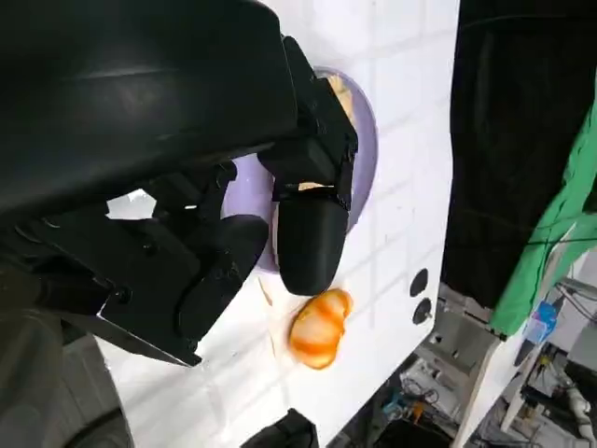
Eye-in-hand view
Compute the depth of the surface at (146, 364) in camera coordinates. Answer in centimeters. Leave out the unit.
31.7
What is the distance between the camera and the surface at (370, 413), in centimeters? Leave out the unit.
114.9
Find the real distance, not the image one, between the surface at (560, 209) and the surface at (405, 243). Answer in centimeters. Leave out the unit.
47.6
Say how far the surface at (373, 263) is from the surface at (146, 364). Answer in centimeters. Leave out the unit.
32.6
I'd like the distance from the camera to the surface at (373, 263). Answer in centimeters. Leave out the unit.
53.1
Estimate how far the surface at (551, 110) lies from the surface at (370, 413) in the physical scene. Answer in centimeters. Leave out the unit.
96.8
depth from camera for the surface at (551, 110)
Answer in centimeters. Leave out the unit.
73.5
Work out which of the surface at (560, 209) and the surface at (405, 243) is closer to the camera.
surface at (405, 243)
